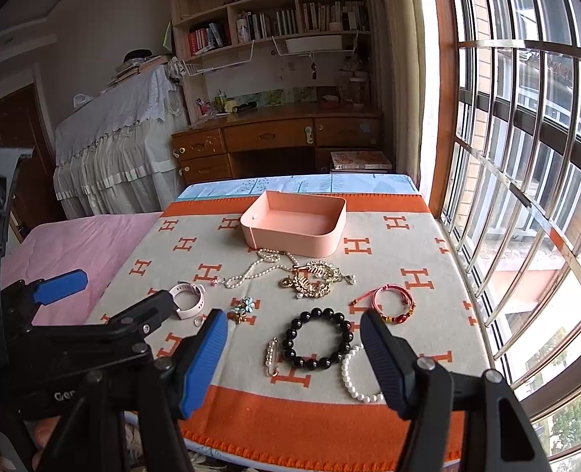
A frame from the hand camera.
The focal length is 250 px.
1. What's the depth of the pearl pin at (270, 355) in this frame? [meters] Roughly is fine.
It's 0.28 m away.
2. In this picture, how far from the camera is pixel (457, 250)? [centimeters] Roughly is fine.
82 cm from the camera.
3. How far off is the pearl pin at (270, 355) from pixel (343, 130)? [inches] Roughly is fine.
That's roughly 44 in.
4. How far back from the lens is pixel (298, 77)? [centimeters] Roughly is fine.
I'd say 145 cm.
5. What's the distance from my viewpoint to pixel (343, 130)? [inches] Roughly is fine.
Close to 45 in.
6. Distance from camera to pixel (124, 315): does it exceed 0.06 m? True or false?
True
